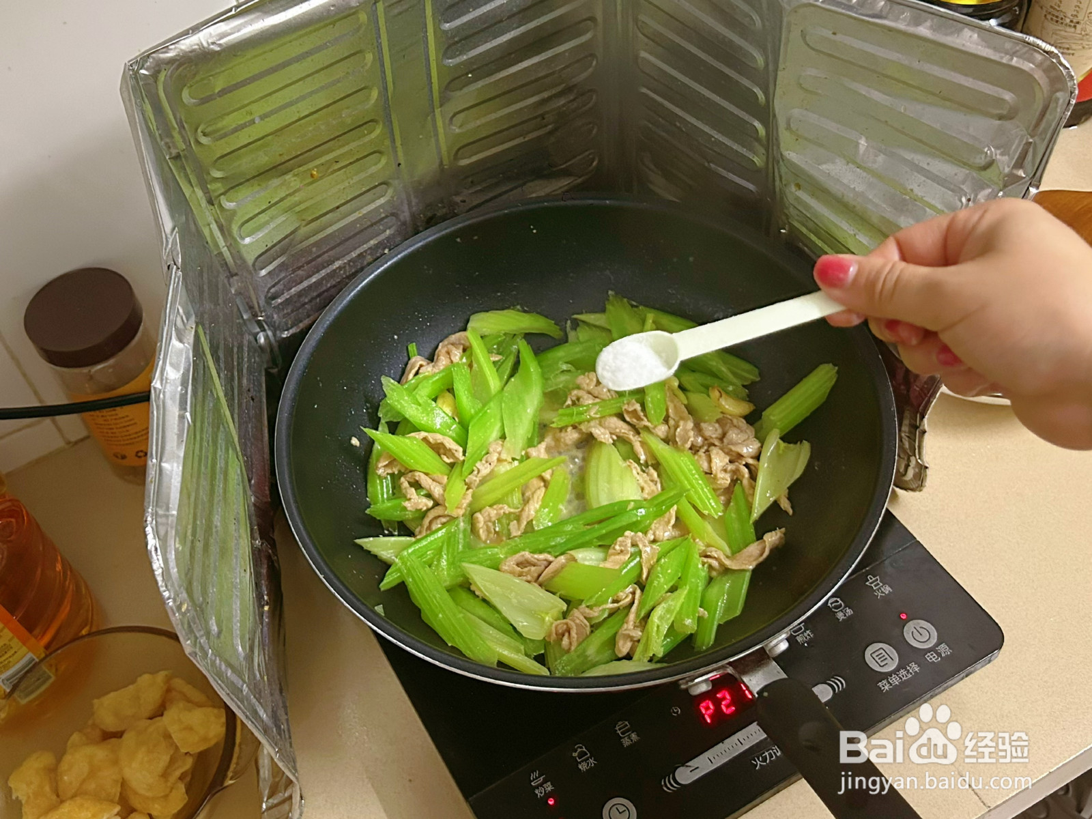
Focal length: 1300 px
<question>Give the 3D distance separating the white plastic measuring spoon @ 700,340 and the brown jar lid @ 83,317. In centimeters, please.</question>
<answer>29.1 cm</answer>
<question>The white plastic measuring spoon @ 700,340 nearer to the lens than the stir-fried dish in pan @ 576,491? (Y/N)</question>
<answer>Y</answer>
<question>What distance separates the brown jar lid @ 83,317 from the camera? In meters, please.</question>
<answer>0.614 m</answer>
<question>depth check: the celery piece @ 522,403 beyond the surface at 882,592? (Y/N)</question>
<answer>Y</answer>
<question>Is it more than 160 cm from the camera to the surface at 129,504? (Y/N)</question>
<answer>N</answer>
